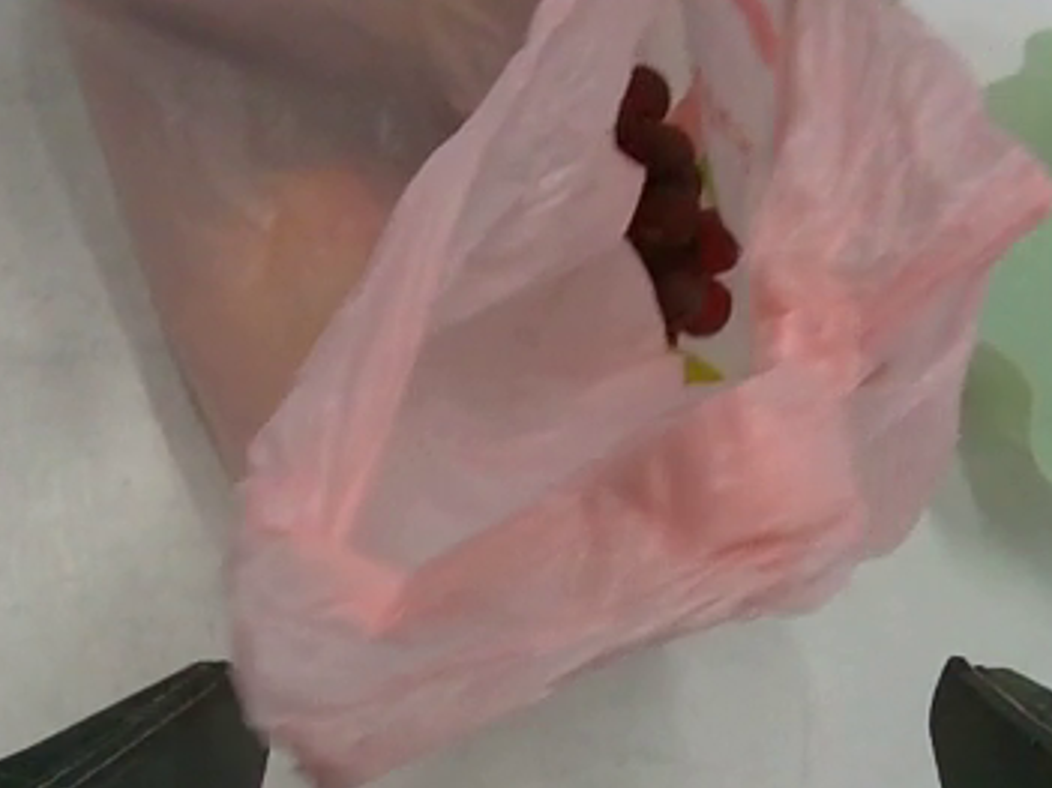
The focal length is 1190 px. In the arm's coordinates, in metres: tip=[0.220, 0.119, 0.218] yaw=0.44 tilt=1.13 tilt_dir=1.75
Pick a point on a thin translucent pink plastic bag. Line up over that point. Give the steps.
Thin translucent pink plastic bag: at (361, 28)
Going straight down, the gripper lands at: (205, 721)
Offset right in the picture ≈ 0.008 m
Offset up in the picture ≈ 0.171 m
Picture right, in the arm's axes = (cos(yaw), sin(yaw)) = (cos(0.44), sin(0.44)) = (0.905, 0.426)
Picture up, in the arm's axes = (-sin(yaw), cos(yaw)) = (-0.426, 0.905)
Move = offset right × picture right + offset up × picture up = 0.008 × (0.905, 0.426) + 0.171 × (-0.426, 0.905) = (-0.066, 0.158) m
Goal = tip + move = (0.220, 0.119) + (-0.066, 0.158) = (0.154, 0.277) m
Length of the move = √((-0.066)² + 0.158²) = 0.171 m
Already lined up (within 0.02 m)? 0.171 ≥ 0.02, so no
